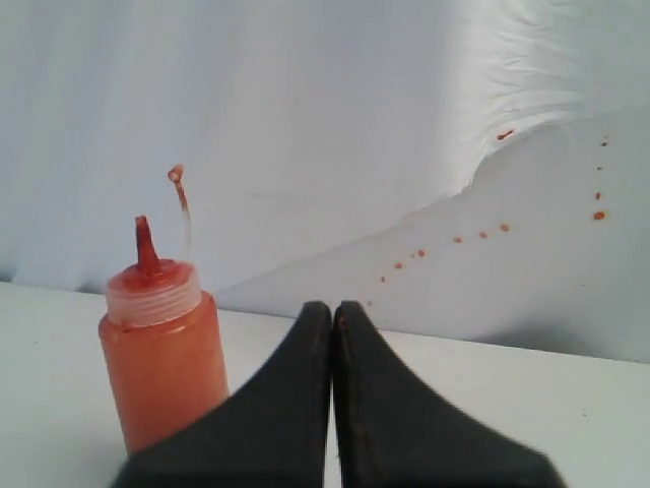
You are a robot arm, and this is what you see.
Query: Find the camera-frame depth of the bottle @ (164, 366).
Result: Approximately 11.5in.
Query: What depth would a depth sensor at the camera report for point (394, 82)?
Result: Approximately 17.0in.
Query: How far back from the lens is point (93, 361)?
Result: Approximately 21.7in.
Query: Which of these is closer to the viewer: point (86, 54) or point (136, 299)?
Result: Point (136, 299).
